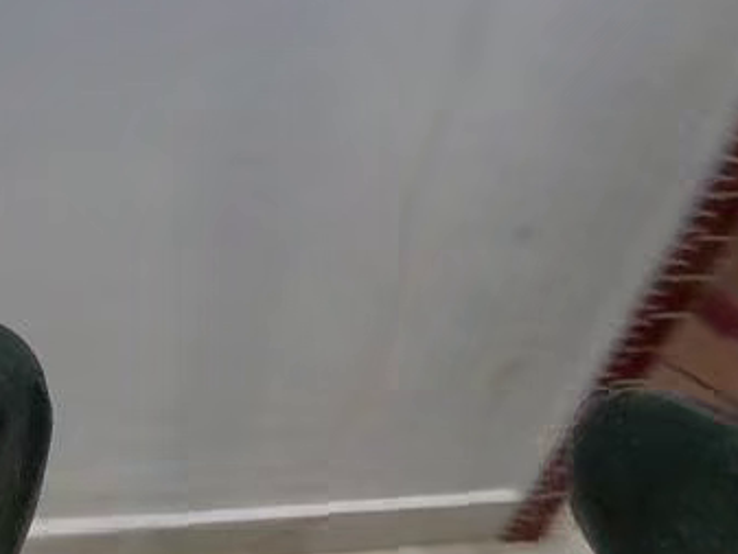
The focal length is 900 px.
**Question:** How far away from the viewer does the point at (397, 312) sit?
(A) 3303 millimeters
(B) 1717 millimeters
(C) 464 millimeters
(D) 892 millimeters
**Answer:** D

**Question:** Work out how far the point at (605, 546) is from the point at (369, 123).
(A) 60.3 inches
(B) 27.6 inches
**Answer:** B

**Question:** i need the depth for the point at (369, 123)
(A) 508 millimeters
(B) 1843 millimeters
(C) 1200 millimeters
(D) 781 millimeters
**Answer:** D

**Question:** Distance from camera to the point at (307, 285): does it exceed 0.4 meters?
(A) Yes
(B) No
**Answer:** A

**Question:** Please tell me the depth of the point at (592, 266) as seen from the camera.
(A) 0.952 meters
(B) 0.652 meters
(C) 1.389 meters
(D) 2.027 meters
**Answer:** A

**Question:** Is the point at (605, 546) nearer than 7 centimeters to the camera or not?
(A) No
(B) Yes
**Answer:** A

